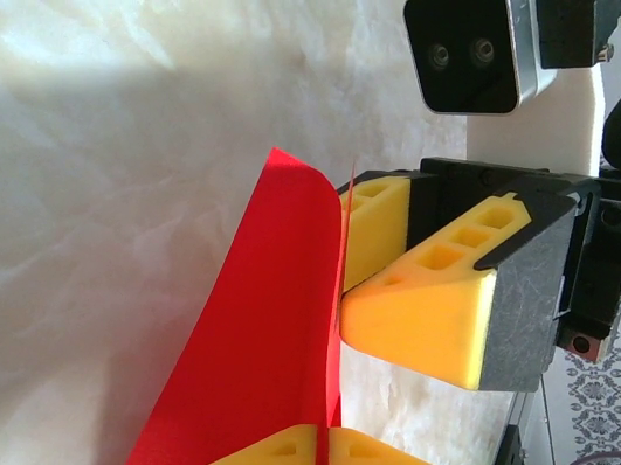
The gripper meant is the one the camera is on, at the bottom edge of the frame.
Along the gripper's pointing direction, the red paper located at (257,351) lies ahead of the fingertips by 5 centimeters.
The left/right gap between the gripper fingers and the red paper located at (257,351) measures 2 centimeters to the left.
